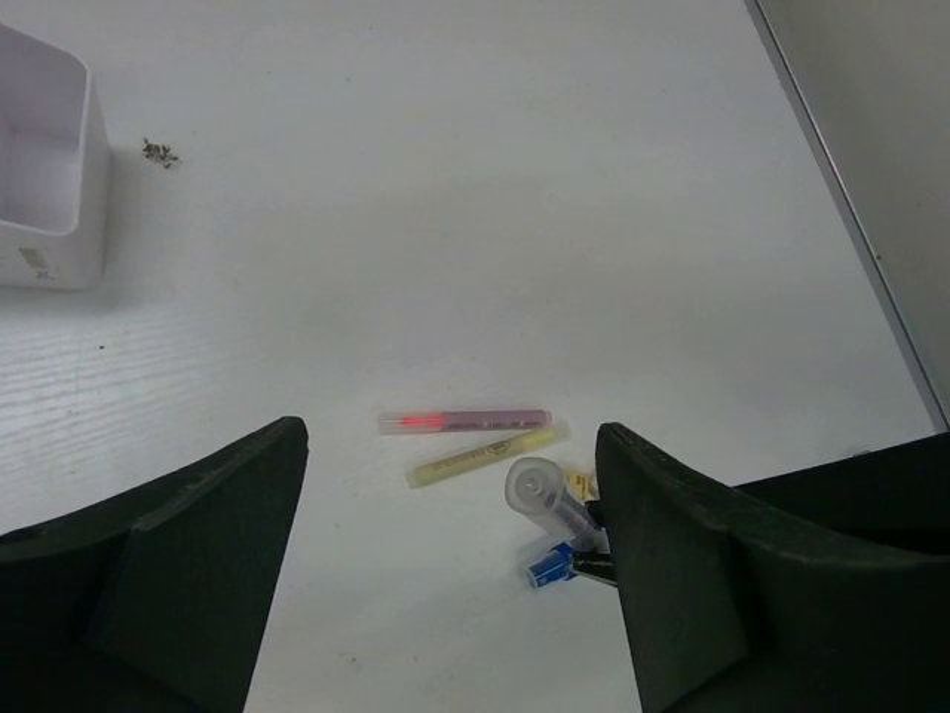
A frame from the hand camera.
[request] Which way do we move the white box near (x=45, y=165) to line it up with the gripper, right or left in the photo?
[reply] Right
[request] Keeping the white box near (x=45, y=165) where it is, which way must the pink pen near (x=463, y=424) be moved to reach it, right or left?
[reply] Left
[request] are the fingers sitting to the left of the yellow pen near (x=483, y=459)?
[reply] Yes
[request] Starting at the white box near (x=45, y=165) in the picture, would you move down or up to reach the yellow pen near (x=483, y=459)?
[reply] Down
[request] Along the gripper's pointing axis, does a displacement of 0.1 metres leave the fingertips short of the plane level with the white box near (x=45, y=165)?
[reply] Yes
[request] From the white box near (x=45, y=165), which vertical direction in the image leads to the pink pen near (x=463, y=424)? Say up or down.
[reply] Down
